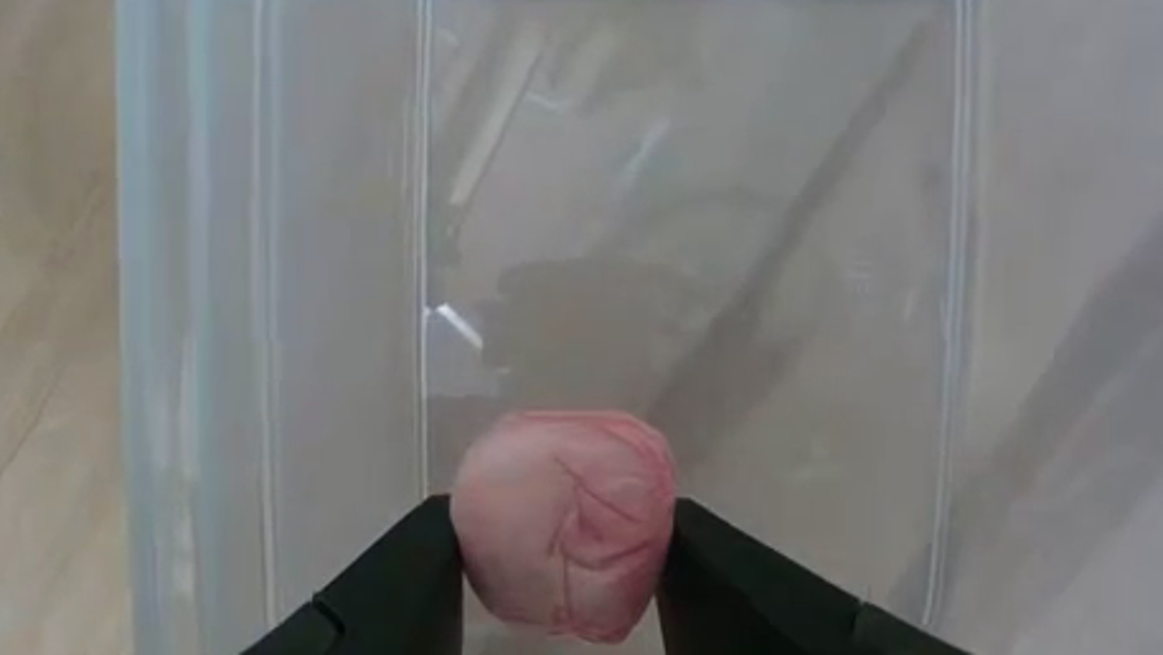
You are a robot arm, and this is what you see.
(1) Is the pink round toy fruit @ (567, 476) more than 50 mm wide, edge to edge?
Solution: no
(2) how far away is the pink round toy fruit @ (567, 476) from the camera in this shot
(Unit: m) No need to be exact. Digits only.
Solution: 0.09
